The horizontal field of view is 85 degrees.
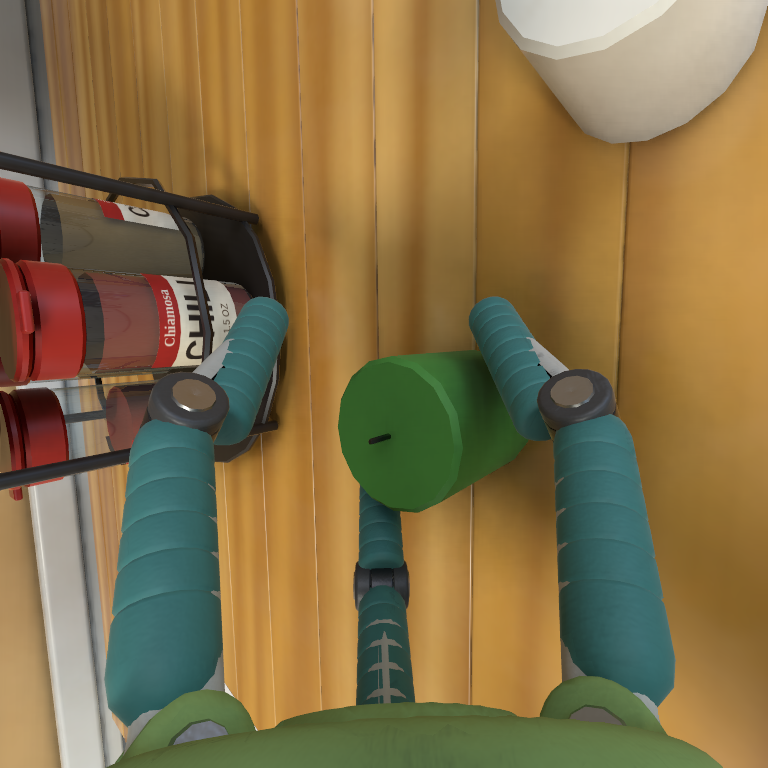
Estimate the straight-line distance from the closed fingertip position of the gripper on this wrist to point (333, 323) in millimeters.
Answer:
76

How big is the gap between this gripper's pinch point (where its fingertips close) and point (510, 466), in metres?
0.056

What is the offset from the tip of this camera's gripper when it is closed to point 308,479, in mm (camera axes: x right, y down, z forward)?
(-39, 50, 90)

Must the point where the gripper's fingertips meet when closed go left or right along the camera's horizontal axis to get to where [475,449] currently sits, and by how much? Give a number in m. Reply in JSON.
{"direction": "right", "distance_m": 0.025}

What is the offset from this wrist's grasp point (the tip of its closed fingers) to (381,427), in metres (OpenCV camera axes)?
(0.001, 0.012, -0.014)

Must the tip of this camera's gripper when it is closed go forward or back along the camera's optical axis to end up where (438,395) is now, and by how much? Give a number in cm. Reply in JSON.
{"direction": "back", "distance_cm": 2.7}

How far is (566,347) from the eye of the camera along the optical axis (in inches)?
5.10

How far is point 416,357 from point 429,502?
3.9 cm

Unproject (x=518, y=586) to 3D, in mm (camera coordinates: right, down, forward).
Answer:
(48, 72, 148)

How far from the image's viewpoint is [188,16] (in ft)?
0.823

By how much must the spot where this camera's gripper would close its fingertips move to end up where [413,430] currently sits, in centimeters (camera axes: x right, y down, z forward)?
(0.9, 1.2, -2.1)

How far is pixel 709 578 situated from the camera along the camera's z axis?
0.112 m

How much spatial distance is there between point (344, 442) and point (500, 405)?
48mm

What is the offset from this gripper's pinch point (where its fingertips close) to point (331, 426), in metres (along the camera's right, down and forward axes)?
(-0.024, 0.021, 0.074)

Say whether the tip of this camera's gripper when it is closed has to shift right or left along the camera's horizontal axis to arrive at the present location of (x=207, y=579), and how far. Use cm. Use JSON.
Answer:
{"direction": "left", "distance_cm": 2.4}

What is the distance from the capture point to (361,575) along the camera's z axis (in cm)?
12.3

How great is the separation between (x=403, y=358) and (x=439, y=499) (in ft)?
0.125

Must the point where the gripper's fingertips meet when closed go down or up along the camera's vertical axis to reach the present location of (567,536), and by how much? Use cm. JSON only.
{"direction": "down", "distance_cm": 2.4}

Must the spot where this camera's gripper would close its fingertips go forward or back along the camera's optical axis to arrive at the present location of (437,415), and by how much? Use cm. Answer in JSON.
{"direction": "back", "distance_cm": 2.7}

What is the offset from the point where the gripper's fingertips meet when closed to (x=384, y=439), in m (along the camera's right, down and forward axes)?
(0.002, 0.015, -0.018)
